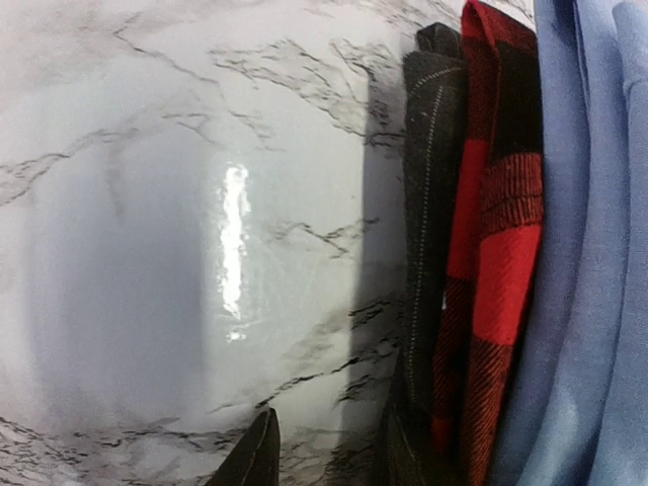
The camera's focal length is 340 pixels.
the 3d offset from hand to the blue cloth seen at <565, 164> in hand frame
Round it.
4 cm right; 8 cm up; 1 cm back.
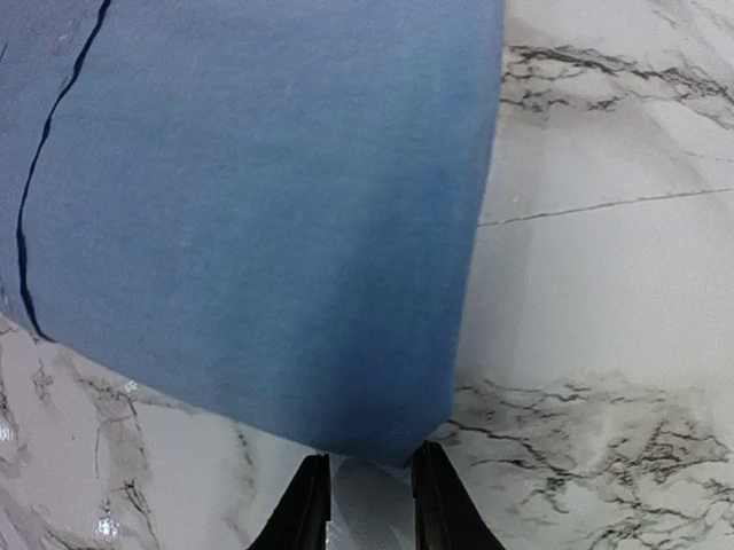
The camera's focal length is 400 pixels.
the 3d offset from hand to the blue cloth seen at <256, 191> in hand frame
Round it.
3 cm left; 6 cm up; 4 cm forward.
